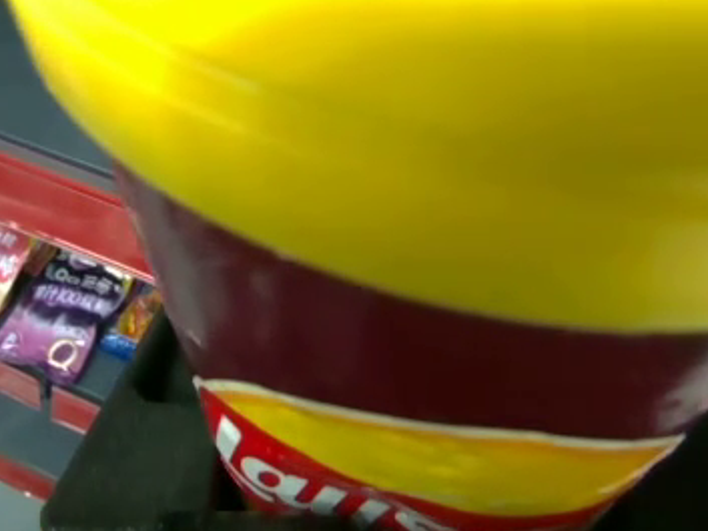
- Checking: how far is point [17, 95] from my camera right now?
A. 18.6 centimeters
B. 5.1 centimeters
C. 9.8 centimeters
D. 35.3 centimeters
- D. 35.3 centimeters
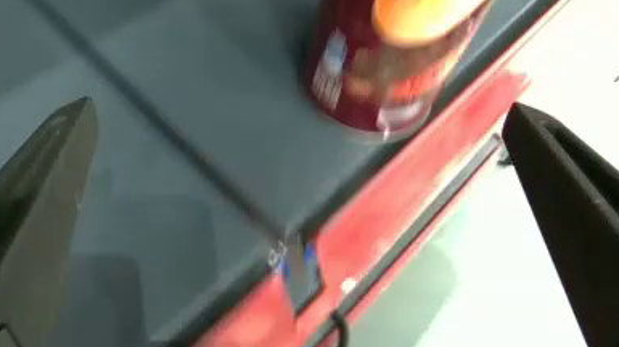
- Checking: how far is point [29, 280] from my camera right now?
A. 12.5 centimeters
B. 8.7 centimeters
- B. 8.7 centimeters
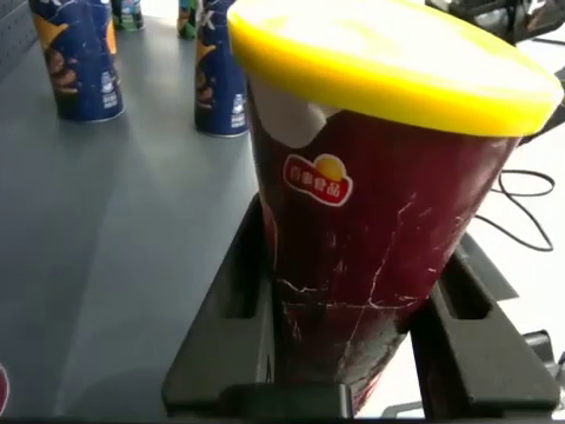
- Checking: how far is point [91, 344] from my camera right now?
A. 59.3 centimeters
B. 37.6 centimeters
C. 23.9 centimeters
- C. 23.9 centimeters
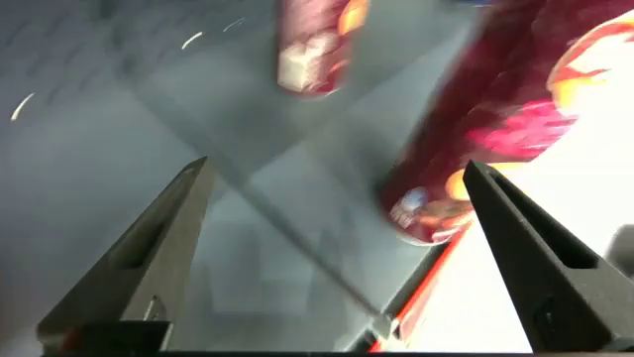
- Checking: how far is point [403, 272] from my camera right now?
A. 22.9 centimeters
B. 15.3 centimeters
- A. 22.9 centimeters
